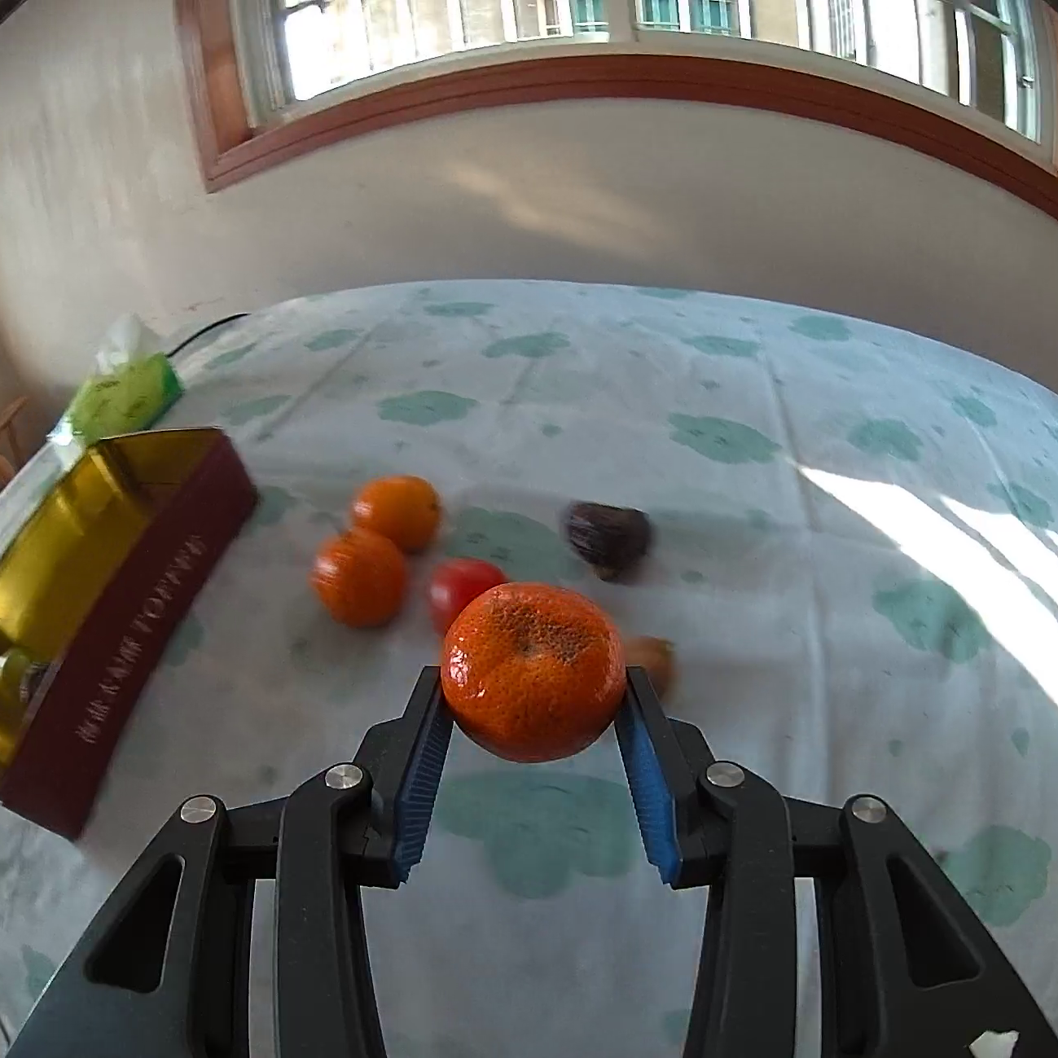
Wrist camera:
Raising the minimum range of a depth filter until one of the dark shrivelled fruit near 610,537 or the large orange mandarin near 533,669 is dropped, which goes first?
Answer: The large orange mandarin.
If the rule is 'grab the red tomato near 456,581 unless it is farther from the camera than the large orange mandarin near 533,669', should the red tomato near 456,581 be grabbed?
Answer: No.
